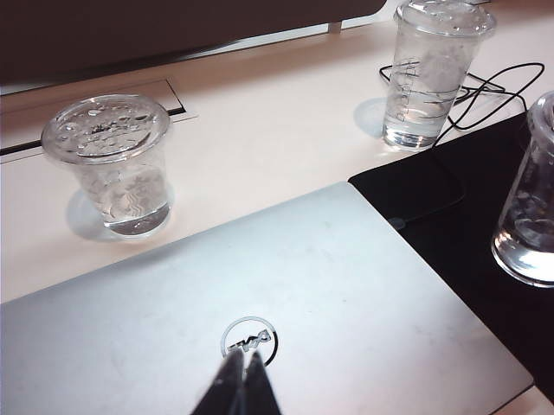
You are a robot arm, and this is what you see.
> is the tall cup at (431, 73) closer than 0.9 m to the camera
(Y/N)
Y
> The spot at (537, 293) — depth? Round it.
~0.33 m
